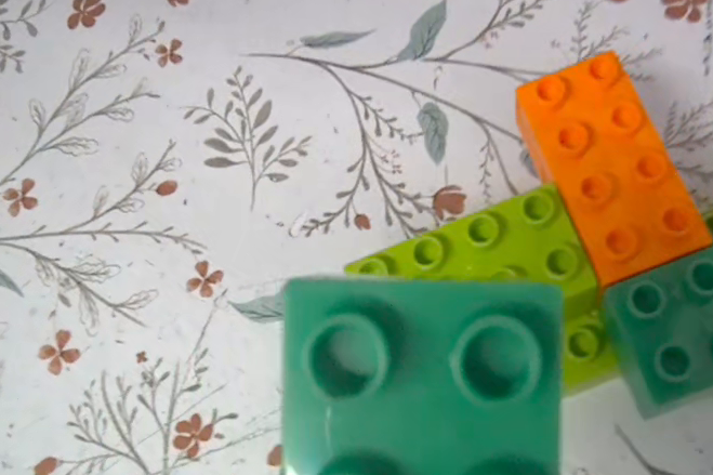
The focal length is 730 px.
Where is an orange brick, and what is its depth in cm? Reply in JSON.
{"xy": [584, 121], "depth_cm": 21.1}
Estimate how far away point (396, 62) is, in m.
0.273
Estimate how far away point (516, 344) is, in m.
0.085
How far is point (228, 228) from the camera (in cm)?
26.0
